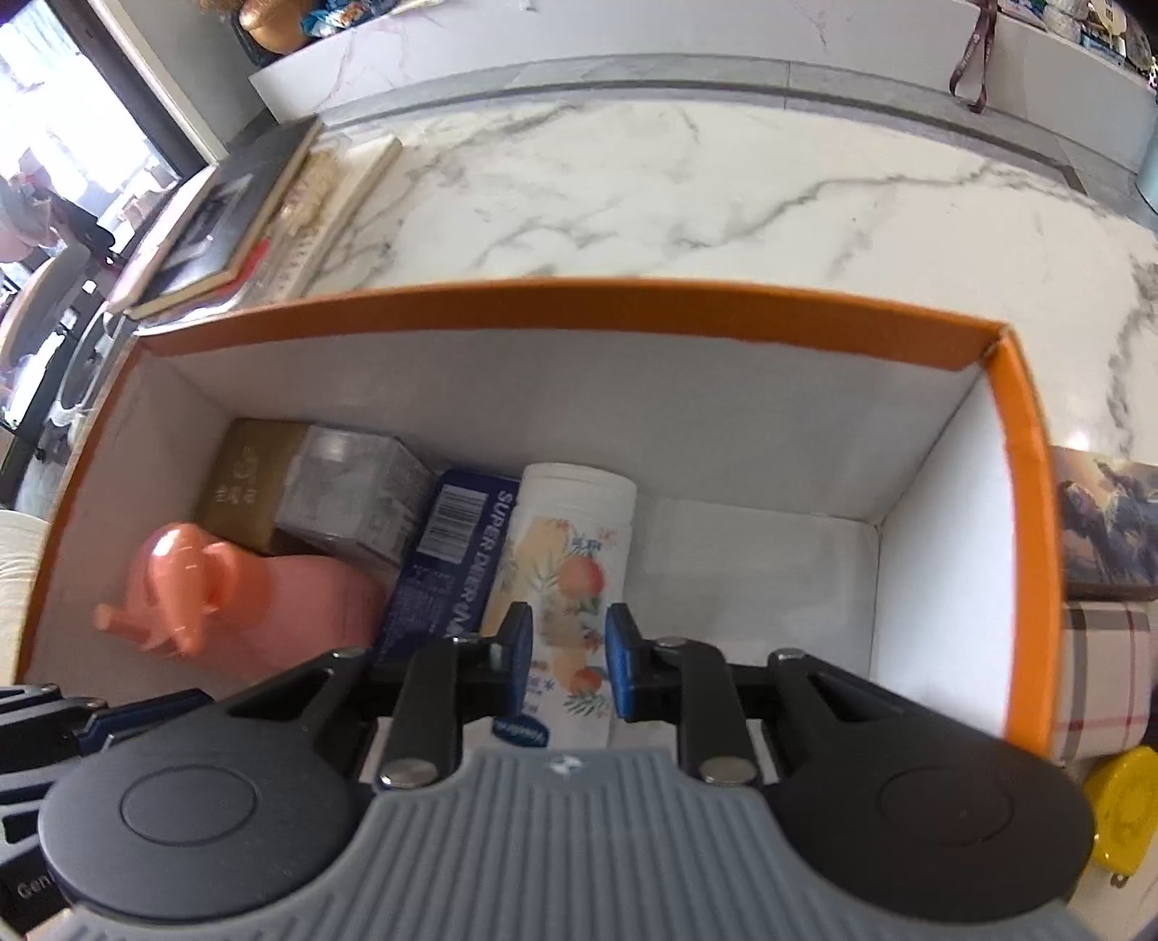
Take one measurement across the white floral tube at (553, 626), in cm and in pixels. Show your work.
Actual size ≈ 9.0 cm
Opposite edges: (543, 729), (571, 465)
Size in the image = √((571 - 543)² + (729 - 465)²) = 265 px
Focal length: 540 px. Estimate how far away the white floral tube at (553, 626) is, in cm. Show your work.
Distance from the camera = focal length · actual size / size in the image = 540 · 9.0 / 265 = 18.3 cm
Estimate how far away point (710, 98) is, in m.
1.001
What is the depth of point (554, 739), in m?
0.167
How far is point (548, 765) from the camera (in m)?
0.056
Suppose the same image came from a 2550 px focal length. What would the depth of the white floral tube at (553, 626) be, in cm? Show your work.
Distance from the camera = focal length · actual size / size in the image = 2550 · 9.0 / 265 = 86.6 cm
